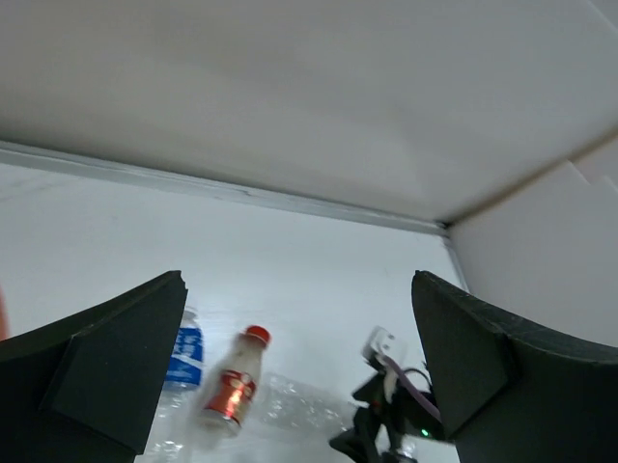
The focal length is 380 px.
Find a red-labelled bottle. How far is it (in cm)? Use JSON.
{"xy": [226, 409], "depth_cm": 45.0}
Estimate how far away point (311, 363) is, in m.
0.617
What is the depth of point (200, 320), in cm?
54.6
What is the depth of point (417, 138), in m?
0.721
